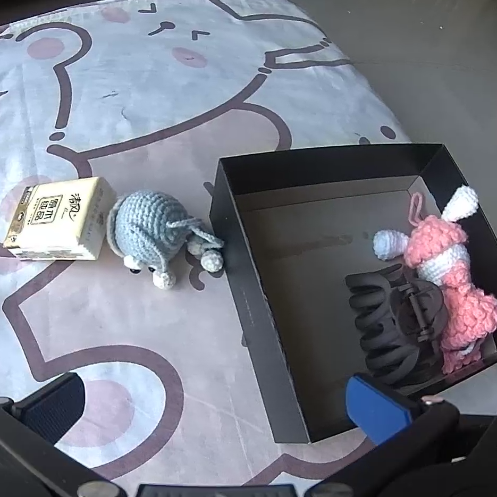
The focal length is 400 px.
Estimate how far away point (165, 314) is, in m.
0.267
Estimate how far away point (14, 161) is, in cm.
30.5
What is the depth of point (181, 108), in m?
0.343
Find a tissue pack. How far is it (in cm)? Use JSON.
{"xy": [59, 218], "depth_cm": 24.2}
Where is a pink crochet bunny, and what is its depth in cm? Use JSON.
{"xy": [455, 279], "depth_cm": 24.0}
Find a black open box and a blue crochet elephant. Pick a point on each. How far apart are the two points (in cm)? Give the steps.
Black open box: pixel (259, 289), depth ≈ 20.9 cm
Blue crochet elephant: pixel (152, 230), depth ≈ 23.8 cm
Offset across the image ≈ 7.1 cm
Depth offset = 23.8 − 20.9 = 2.9 cm
Distance = √(offset across the image² + depth offset²) = √(7.1² + 2.9²) = 7.7 cm
